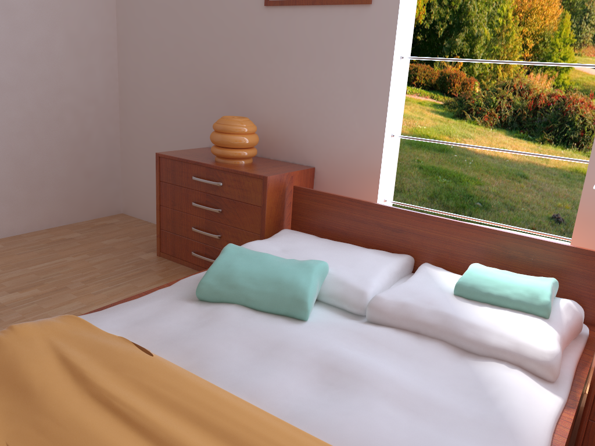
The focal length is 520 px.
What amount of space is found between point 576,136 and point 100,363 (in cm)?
378

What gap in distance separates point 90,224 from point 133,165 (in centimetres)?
51

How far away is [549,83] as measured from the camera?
3.91 m

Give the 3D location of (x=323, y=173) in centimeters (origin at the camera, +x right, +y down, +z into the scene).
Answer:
(14, -26, 277)

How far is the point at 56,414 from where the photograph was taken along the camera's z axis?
1.15m

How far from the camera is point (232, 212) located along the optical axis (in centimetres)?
266

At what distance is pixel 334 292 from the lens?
6.17 ft

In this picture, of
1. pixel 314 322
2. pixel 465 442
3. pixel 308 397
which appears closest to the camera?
pixel 465 442

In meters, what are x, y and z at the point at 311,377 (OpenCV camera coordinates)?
(0.04, 0.43, 1.42)

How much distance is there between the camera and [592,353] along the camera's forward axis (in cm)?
171

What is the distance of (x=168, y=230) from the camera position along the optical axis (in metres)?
2.99

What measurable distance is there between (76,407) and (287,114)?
1994 mm

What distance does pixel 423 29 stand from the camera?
13.9 ft

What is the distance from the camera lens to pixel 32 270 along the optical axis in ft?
9.02

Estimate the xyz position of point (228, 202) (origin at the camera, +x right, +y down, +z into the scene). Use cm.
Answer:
(-36, -11, 266)

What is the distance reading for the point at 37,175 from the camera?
3.29 m

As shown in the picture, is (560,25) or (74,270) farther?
(560,25)

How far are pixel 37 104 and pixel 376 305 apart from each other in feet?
8.48

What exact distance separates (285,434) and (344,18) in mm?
2041

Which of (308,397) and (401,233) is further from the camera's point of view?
(401,233)

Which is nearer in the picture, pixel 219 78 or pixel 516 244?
pixel 516 244

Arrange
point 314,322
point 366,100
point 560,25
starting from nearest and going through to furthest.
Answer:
point 314,322
point 366,100
point 560,25

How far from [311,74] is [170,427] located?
202 centimetres
